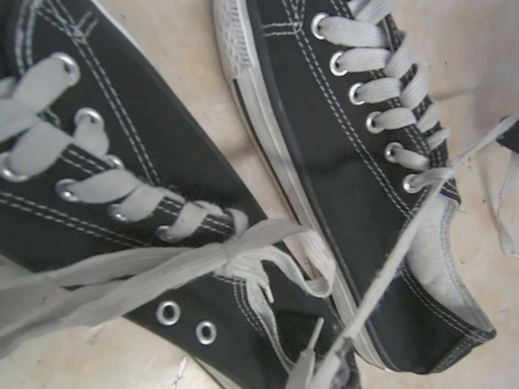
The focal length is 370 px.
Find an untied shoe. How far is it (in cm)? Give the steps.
Pixel: (328, 157)
Endpoints: (264, 158), (427, 91)
Span in pixels = √((427 - 264)² + (158 - 91)²) = 176 px
True span ≈ 8.0 cm
Depth = focal length × true span / span in pixels = 370 × 8.0 / 176 = 16.8 cm
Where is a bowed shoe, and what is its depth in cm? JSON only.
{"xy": [95, 181], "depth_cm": 11.9}
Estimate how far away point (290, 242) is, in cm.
17.9
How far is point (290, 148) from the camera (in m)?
0.169
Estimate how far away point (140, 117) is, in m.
0.129
